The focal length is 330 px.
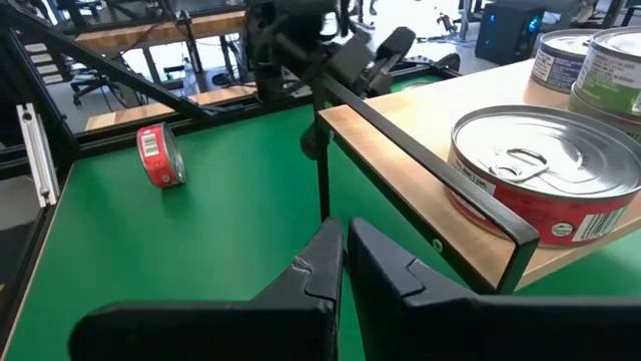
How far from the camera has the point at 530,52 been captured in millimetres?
3005

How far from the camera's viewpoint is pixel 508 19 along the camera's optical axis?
286.9 cm

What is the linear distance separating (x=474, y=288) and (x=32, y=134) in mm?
586

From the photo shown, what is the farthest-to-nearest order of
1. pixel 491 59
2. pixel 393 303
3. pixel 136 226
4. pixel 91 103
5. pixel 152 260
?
pixel 491 59 > pixel 91 103 > pixel 136 226 > pixel 152 260 > pixel 393 303

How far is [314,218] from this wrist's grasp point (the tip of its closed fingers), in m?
0.281

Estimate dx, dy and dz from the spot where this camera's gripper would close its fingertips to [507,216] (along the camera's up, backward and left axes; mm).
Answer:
(4, -16, -62)

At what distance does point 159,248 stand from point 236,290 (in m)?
0.116

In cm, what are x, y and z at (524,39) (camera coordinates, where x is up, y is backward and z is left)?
(124.0, -287.6, -182.7)

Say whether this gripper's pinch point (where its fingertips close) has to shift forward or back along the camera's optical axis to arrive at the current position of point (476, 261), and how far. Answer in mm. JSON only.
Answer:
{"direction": "forward", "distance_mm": 37}

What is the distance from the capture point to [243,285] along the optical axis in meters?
0.320

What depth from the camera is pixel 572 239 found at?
137mm

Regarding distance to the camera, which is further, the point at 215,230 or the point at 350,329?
the point at 215,230

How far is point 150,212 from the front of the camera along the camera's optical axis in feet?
1.370

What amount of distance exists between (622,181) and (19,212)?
617 millimetres

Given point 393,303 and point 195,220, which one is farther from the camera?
point 195,220

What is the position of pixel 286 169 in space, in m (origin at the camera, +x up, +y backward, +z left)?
(0.013, -0.471, 0.046)

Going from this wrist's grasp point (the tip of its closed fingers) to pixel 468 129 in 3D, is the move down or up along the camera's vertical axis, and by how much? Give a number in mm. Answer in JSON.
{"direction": "up", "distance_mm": 45}

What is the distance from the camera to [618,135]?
0.506 ft

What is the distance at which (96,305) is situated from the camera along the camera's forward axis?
31.3 cm

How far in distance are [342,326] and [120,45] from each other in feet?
4.924

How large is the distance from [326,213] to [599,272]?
26.6cm

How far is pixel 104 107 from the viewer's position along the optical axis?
2.558 metres

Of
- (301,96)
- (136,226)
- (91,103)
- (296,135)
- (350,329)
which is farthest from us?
(91,103)

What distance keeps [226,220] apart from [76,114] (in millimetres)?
2754

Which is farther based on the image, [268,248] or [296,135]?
[296,135]

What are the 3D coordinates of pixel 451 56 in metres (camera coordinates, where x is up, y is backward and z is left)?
(0.271, -0.721, -0.293)

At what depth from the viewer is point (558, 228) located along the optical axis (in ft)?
0.437
